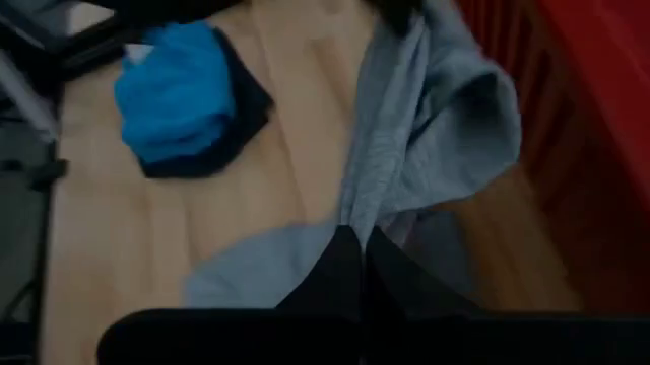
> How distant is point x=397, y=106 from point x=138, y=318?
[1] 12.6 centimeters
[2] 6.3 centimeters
1
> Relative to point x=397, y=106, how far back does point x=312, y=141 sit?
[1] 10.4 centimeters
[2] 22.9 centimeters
2
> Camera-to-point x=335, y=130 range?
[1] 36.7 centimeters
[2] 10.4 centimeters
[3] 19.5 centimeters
1
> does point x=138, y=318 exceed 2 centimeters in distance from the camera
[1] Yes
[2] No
1
